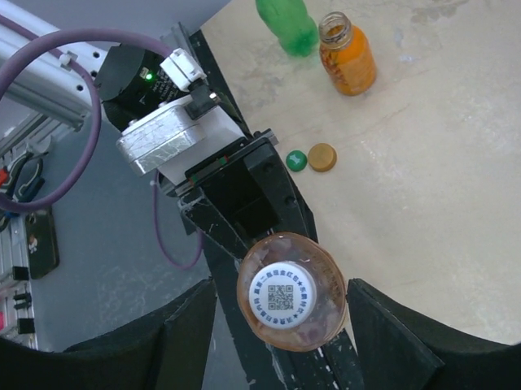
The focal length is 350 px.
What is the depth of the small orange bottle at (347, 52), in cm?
41.2
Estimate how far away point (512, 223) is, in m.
0.390
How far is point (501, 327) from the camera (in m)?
0.372
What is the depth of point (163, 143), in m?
0.191
